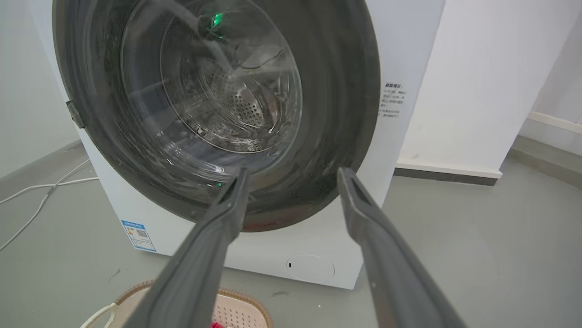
Please report the distance between the lens and the perforated drum seen at (241, 105). Roughly is fine.
=> 41 centimeters.
depth of pixel (87, 24)
Roughly is fine.
=> 31 centimeters.
Checking: how far is pixel (70, 50) from my camera right now? Roughly is fine.
=> 32 centimeters.
How much distance lies between the perforated drum seen at (241, 105) and pixel (70, 50), point to point? Roughly is fine.
=> 27 centimeters.
Tell me how far into the scene pixel (262, 223) sits, measured from the camera. Roughly is fine.
=> 42 centimeters.
How far away does pixel (219, 54) sit from the point where this was shot? Roughly is fine.
=> 37 centimeters.
I need to know: is pixel (197, 124) over 90 centimeters from the camera? (yes/no)
=> No.
How far does pixel (333, 99) lie from the point of view of this shot? Roughly is fine.
=> 28 centimeters.
